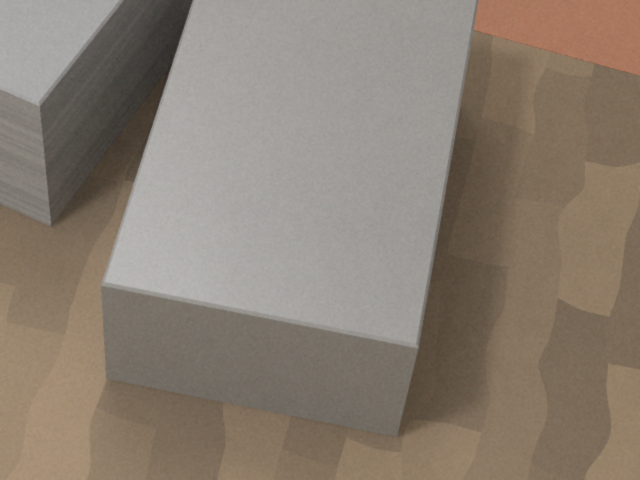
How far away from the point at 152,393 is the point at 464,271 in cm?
10.5

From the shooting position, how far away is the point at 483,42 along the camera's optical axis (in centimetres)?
55.3

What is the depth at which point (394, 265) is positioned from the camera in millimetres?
434

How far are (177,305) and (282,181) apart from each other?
0.049 metres

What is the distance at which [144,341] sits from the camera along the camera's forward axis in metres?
0.442

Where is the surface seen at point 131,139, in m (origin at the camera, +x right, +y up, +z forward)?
(-0.061, 0.032, 0.516)

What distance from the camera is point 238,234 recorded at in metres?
0.436

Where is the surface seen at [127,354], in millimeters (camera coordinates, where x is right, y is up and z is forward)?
(-54, -32, 450)

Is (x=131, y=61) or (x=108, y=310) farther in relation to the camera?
(x=131, y=61)

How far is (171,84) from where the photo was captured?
0.466 metres

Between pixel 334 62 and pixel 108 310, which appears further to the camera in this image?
pixel 334 62

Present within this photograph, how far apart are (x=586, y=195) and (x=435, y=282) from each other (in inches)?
2.46

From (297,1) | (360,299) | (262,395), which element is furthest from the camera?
(297,1)

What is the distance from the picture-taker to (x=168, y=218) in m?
0.437

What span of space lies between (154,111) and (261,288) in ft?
0.387

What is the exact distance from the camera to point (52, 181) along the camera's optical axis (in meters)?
0.478

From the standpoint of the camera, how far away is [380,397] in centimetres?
44.3
